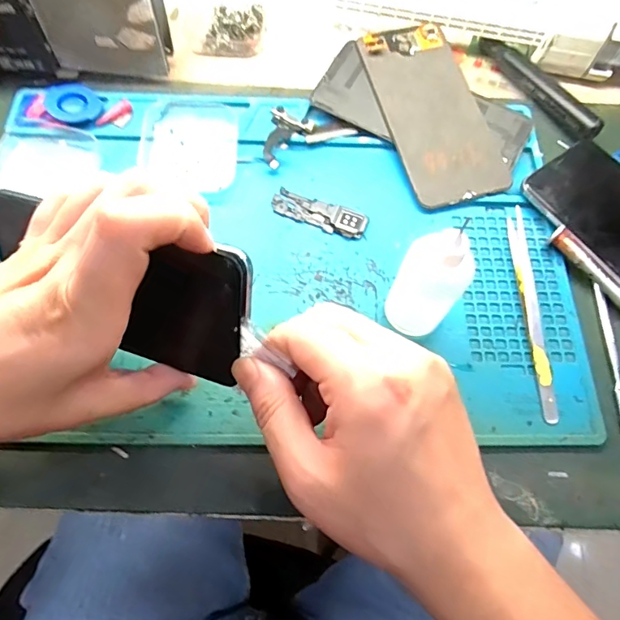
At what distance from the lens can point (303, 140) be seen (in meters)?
0.328

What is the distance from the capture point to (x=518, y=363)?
27.5 centimetres

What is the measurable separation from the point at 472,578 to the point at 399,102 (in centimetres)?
29.4

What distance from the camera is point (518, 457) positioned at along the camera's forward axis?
0.840 ft

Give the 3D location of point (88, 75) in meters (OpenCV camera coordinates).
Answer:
(-0.164, -0.174, 0.346)

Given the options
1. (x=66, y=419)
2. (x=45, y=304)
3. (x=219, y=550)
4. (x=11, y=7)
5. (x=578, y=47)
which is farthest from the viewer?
(x=219, y=550)

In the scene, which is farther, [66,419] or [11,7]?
[11,7]

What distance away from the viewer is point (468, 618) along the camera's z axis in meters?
0.169

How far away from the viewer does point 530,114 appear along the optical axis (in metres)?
0.346

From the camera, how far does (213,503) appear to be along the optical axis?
0.794 feet

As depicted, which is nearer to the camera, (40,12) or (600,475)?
(600,475)

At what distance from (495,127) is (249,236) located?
19.3cm

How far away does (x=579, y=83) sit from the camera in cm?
36.9

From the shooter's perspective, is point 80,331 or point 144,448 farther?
point 144,448

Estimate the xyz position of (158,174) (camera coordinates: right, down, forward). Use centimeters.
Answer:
(-10.1, -9.1, 31.0)

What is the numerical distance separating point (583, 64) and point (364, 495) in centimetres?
36.6

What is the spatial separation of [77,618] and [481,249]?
42.6 cm

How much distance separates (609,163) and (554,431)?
190mm

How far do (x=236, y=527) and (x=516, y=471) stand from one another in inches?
13.72

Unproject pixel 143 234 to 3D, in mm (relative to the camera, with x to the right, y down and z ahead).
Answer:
(-60, -27, 166)

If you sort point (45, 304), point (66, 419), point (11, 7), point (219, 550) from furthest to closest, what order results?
point (219, 550), point (11, 7), point (66, 419), point (45, 304)

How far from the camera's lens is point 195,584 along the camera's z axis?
0.416m

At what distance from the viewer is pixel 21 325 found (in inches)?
6.75
